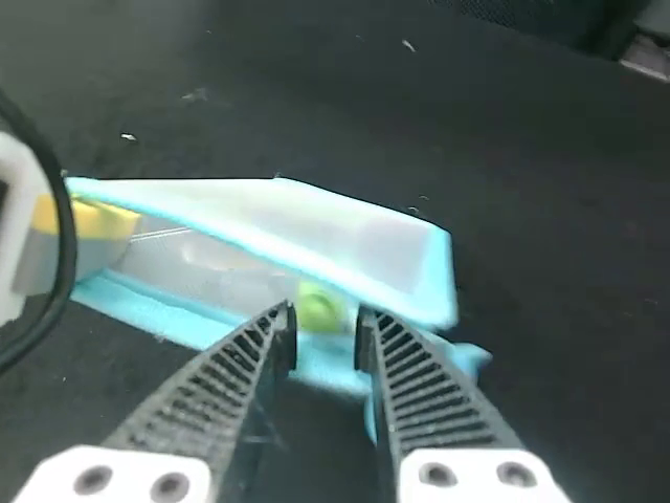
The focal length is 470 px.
Operator: What's the depth to the surface at <233, 152>? Round it. Don't use digits.
Robot: fourteen inches
Operator: What's the depth to the surface at <639, 136>? Round it. Don't use digits.
Robot: thirteen inches
Operator: What's the depth to the surface at <416, 61>? Round it. Don't use digits.
Robot: fifteen inches
